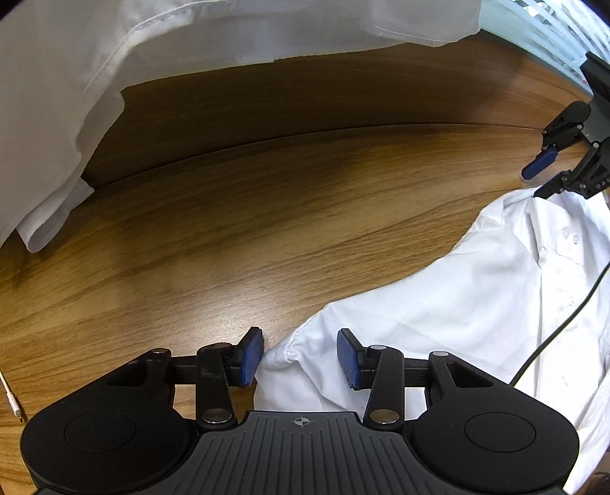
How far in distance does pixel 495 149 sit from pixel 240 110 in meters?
0.307

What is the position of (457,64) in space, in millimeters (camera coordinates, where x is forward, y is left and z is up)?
(209, -159, 203)

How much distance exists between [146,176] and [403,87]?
0.829ft

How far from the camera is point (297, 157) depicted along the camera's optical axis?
0.232m

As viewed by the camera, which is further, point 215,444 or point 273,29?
point 273,29

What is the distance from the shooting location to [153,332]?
16.5cm

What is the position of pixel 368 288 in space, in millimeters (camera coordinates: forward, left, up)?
(194, -45, -19)

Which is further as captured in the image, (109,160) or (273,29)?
(109,160)

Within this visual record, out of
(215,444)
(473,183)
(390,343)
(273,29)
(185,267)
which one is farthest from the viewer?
(473,183)

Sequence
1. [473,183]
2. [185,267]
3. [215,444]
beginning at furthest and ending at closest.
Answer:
1. [473,183]
2. [185,267]
3. [215,444]

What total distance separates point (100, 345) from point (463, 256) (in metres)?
0.263

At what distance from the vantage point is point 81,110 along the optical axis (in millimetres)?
88

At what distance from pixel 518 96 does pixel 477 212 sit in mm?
233

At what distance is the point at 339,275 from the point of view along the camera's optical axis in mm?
195

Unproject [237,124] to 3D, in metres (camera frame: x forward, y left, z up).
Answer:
(0.218, 0.056, 0.116)

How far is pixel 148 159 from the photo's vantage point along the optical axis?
0.687ft

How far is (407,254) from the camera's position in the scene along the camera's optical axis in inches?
8.18

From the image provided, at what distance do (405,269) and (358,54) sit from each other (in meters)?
0.179

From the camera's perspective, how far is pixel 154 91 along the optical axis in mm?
154

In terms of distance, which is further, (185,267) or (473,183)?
(473,183)

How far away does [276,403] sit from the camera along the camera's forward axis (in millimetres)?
136

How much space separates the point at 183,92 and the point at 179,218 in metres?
0.096

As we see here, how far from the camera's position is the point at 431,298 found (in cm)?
16.5
